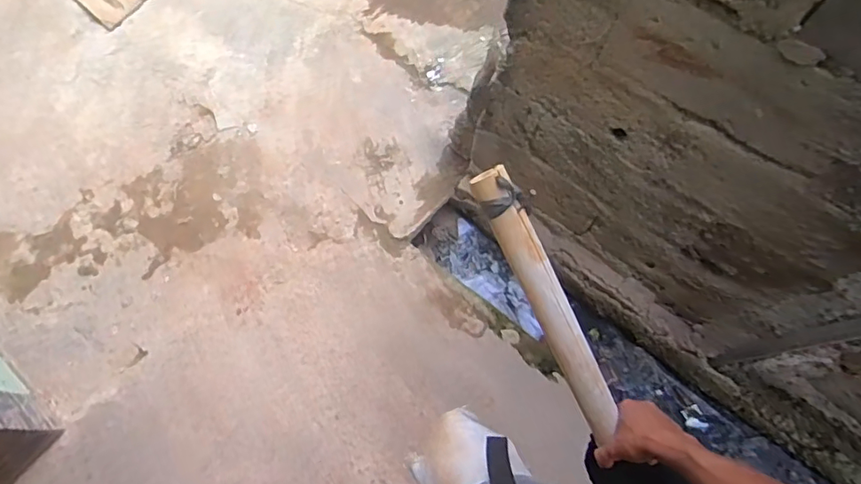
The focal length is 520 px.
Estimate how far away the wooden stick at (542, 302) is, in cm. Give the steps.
Endpoints: (484, 171), (615, 432)
True size ≈ 36.5 cm
Size in the image = √((615 − 484)² + (432 − 171)²) = 292 px
Depth = focal length × true size ÷ size in the image = 520 × 36.5 ÷ 292 = 65.0 cm
